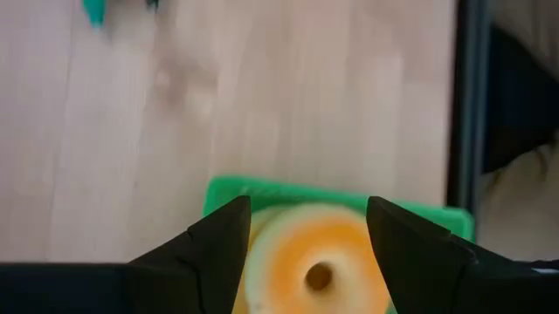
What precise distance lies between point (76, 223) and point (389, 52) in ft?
0.861

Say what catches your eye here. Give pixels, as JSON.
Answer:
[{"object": "green plate", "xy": [288, 192]}]

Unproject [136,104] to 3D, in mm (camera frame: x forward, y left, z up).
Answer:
(192, 100, 38)

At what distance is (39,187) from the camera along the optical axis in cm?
18.0

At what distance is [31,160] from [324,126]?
0.651ft

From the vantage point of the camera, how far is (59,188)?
0.597ft

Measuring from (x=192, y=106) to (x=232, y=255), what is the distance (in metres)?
0.144

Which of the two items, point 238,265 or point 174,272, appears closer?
point 174,272

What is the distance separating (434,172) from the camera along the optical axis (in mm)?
236

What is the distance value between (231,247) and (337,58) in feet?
0.608

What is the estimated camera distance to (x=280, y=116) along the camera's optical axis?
0.212m

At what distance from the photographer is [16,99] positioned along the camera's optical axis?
0.179 meters

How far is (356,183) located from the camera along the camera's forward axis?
222mm

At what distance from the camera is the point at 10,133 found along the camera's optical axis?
178 millimetres

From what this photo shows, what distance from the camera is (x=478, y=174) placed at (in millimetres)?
241

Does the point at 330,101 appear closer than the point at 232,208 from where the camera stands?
No

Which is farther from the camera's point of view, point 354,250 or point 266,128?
point 266,128

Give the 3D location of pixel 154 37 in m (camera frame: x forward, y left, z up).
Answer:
(0.196, 0.089, 0.085)
